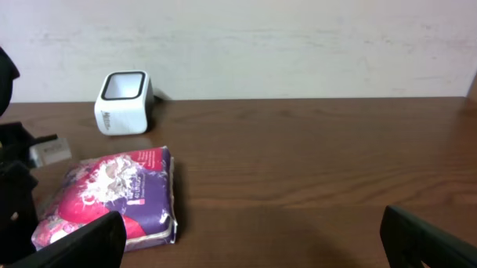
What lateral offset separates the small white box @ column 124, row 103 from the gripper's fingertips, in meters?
0.222 m to the left

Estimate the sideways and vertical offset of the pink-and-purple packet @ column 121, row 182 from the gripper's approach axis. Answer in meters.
0.137 m to the left, 0.082 m down

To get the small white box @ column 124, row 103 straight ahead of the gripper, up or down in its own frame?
down

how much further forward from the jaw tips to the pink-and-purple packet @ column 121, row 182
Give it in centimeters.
15.4 cm

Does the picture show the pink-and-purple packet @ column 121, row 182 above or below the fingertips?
above

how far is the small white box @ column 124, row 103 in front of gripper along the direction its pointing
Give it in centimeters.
36.1 cm

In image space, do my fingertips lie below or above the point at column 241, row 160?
below

